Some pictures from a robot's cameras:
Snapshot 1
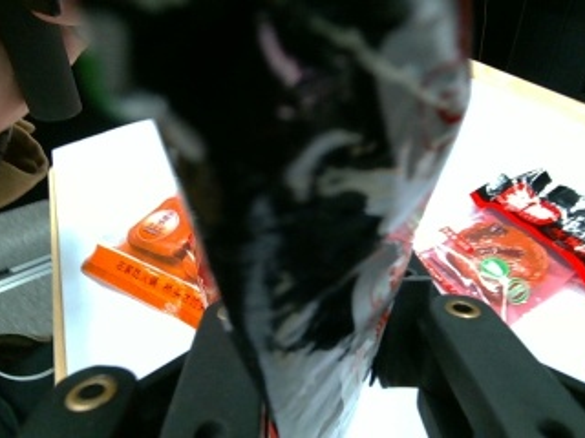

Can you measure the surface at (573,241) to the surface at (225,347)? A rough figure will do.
Somewhere around 304 millimetres.

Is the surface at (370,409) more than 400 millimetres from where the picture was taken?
no

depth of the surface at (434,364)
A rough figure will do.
Somewhere near 71 millimetres.

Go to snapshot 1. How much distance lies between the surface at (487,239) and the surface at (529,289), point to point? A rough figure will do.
It comes to 43 millimetres.

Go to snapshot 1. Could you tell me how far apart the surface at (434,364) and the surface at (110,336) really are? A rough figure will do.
It's about 269 millimetres.

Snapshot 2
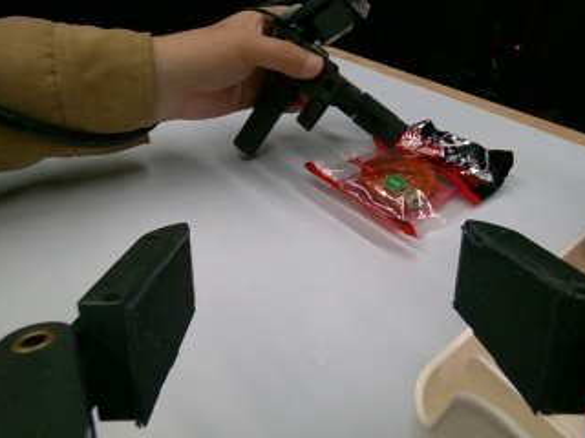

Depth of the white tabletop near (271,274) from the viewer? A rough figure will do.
264 millimetres or so.

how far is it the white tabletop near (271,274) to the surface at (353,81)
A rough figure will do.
Estimated: 369 millimetres.

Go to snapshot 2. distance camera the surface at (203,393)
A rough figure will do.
It's 201 millimetres away.

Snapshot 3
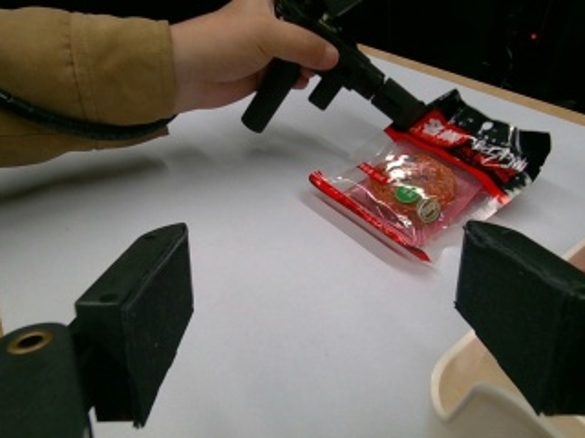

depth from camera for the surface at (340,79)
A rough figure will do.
Depth: 318 millimetres.

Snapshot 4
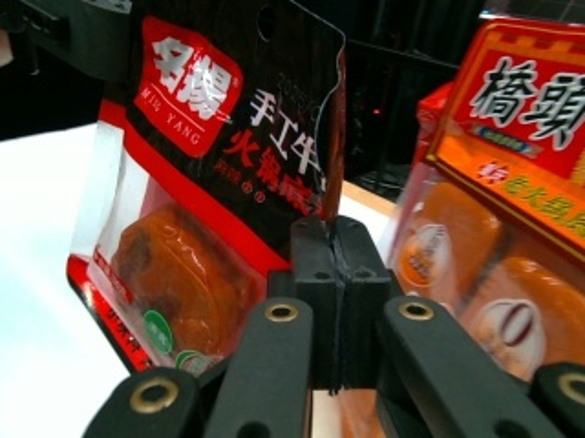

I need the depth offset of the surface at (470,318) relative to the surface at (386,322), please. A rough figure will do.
It's 107 millimetres deeper.

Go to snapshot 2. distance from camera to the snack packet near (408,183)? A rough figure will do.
311 millimetres from the camera.

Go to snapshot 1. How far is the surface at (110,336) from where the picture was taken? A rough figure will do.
The depth is 283 millimetres.

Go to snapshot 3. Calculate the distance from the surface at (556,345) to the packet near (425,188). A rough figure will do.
Around 235 millimetres.

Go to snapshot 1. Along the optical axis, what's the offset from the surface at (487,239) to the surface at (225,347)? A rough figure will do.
-213 millimetres, approximately.

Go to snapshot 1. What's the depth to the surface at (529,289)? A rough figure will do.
The depth is 253 millimetres.

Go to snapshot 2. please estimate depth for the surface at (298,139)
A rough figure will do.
Roughly 413 millimetres.

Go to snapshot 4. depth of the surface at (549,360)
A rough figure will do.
Depth: 138 millimetres.

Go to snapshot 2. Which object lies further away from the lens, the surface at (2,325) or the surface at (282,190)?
The surface at (282,190), I'd say.

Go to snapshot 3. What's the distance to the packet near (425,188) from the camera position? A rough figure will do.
It's about 293 millimetres away.

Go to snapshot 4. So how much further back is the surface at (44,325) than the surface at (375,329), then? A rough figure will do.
I'd say 225 millimetres.

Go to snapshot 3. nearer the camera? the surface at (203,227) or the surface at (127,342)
The surface at (127,342) is nearer the lens.

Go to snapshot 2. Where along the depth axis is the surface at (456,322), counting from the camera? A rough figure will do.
The depth is 233 millimetres.

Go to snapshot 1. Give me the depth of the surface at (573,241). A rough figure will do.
Roughly 284 millimetres from the viewpoint.

